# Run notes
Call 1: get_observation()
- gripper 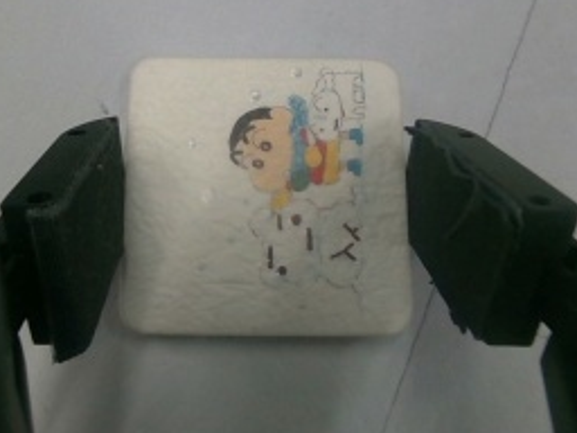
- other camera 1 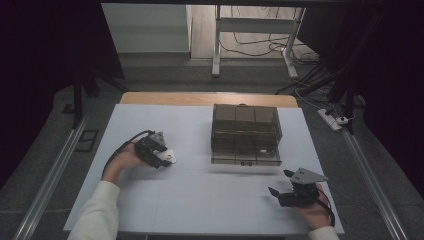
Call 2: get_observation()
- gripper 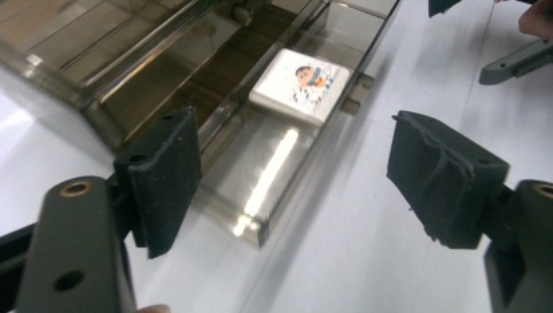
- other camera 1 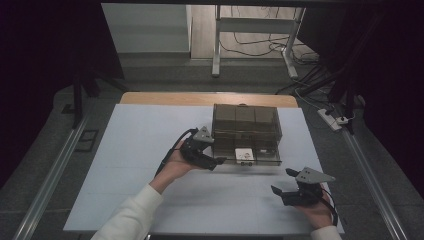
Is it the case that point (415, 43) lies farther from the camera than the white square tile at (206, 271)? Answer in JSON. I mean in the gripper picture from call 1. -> {"estimate": true}
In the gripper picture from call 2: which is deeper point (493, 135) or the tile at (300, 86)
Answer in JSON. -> {"estimate": "point (493, 135)"}
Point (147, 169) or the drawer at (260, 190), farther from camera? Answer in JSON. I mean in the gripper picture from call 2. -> {"estimate": "drawer at (260, 190)"}
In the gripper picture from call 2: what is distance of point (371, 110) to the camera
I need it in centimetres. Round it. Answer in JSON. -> {"estimate_cm": 25}
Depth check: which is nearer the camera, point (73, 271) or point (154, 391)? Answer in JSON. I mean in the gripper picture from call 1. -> {"estimate": "point (73, 271)"}
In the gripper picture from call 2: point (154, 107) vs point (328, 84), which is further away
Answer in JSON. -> {"estimate": "point (328, 84)"}
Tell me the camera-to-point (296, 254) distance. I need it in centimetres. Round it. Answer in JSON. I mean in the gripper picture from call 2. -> {"estimate_cm": 19}
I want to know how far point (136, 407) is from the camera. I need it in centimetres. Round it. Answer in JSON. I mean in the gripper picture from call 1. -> {"estimate_cm": 9}
